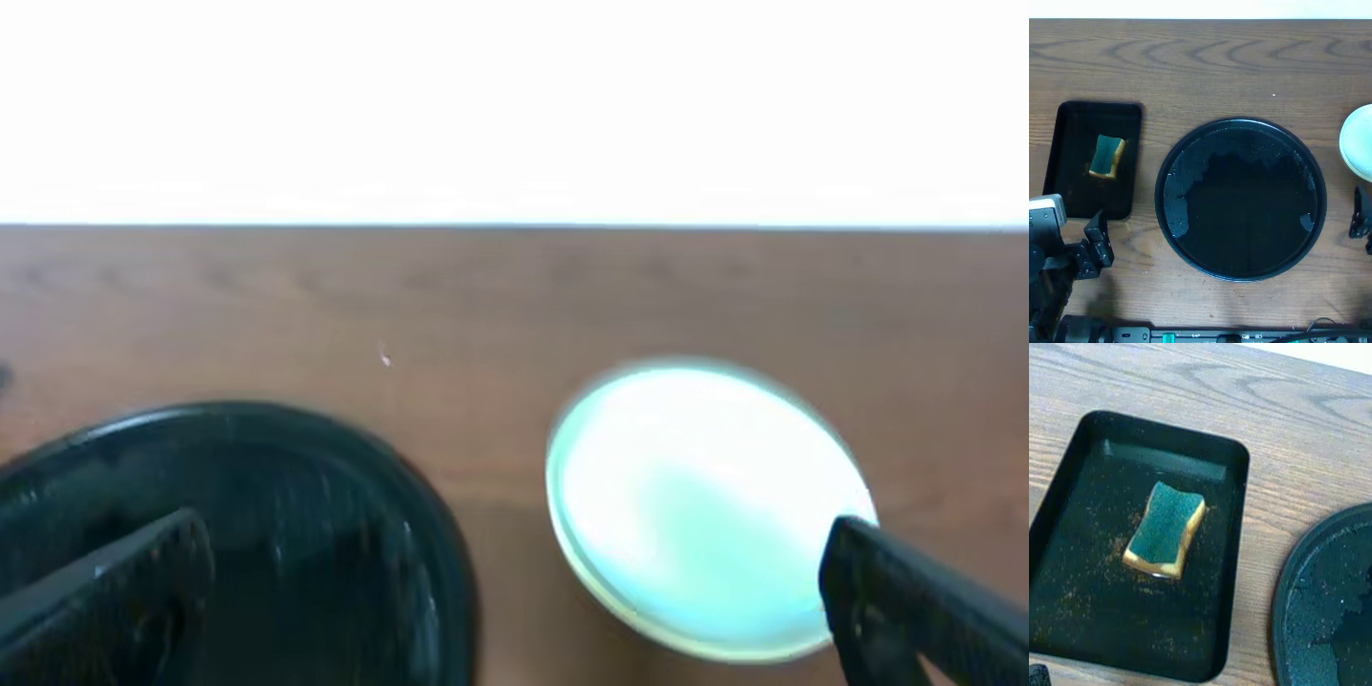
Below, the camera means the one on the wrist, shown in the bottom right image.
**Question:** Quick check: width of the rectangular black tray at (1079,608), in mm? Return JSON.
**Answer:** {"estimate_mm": 193}

